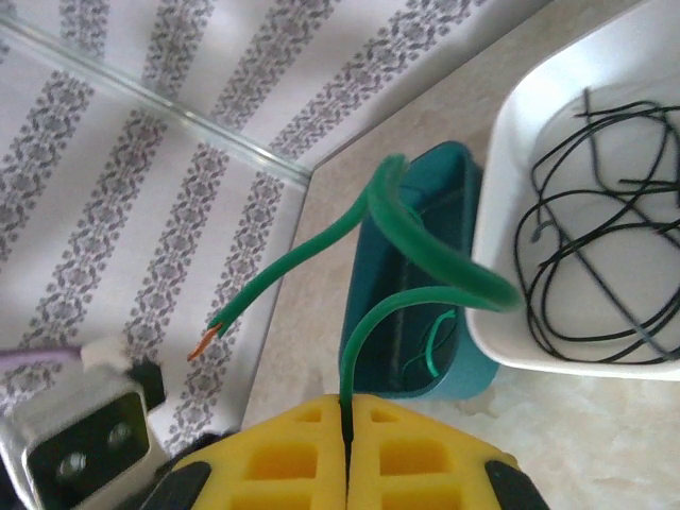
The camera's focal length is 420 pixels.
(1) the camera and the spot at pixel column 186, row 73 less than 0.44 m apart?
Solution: nope
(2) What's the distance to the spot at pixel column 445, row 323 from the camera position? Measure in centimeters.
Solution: ~42.0 cm
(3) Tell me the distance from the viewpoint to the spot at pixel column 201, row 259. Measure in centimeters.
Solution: ~82.4 cm
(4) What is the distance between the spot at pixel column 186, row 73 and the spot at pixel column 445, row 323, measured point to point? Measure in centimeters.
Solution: ~63.6 cm
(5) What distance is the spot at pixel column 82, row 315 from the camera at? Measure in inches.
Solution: ~27.7 in
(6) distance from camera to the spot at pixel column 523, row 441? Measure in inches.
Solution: ~11.8 in
